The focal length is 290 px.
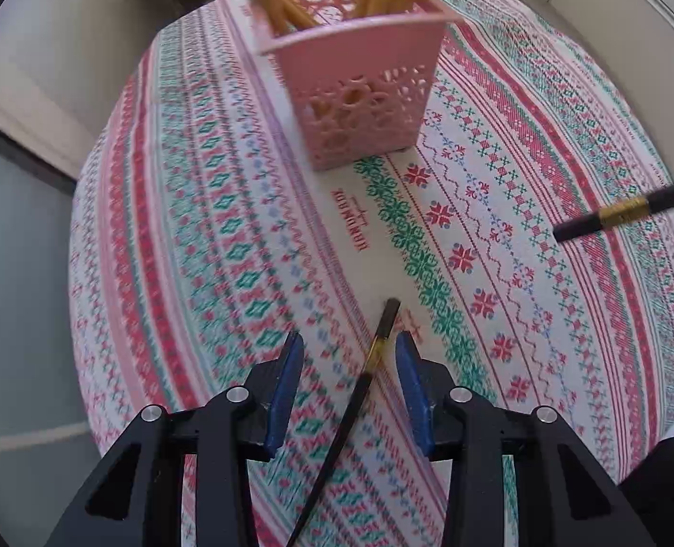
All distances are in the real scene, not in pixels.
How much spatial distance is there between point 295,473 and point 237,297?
0.375 feet

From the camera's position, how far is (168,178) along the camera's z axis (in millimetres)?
192

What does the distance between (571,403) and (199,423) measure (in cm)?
21.4

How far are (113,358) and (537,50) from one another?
49.1cm

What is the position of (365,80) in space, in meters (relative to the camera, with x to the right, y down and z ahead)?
(0.010, -0.077, 0.099)

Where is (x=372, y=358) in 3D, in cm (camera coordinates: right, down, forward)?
(1.9, 4.7, 15.6)

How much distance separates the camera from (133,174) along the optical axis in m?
0.199

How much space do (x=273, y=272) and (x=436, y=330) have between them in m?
0.100

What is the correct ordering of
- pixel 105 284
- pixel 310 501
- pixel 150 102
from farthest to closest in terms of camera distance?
pixel 150 102, pixel 105 284, pixel 310 501

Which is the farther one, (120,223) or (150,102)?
(150,102)

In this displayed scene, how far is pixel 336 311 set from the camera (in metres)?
0.164

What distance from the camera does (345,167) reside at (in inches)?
6.96

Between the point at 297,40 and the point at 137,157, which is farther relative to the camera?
the point at 137,157

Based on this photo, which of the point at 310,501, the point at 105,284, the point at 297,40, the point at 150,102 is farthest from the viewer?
the point at 150,102

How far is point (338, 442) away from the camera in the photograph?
0.147m

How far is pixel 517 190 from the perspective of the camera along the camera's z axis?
0.166 meters

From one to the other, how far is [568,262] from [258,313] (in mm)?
205

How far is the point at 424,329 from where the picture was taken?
0.157m

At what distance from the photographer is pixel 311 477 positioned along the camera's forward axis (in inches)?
5.74

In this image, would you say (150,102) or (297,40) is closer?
(297,40)

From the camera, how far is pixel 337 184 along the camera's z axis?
0.583ft

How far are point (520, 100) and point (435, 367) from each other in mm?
230

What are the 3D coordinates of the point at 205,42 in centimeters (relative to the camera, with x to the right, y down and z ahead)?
(-14.7, -24.8, 22.0)
